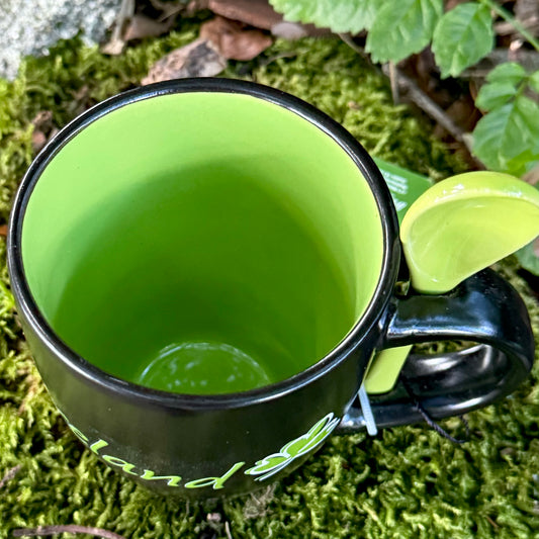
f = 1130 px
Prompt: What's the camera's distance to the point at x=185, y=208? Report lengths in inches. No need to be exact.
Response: 12 in

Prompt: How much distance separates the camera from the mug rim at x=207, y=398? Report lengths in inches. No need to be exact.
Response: 9 in

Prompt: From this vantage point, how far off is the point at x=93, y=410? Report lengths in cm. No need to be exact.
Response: 25 cm

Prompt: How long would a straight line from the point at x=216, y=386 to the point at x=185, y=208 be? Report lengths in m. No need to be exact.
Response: 0.06 m

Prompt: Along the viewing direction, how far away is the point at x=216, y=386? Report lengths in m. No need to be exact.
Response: 0.35 m

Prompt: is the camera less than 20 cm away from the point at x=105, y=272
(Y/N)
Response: N

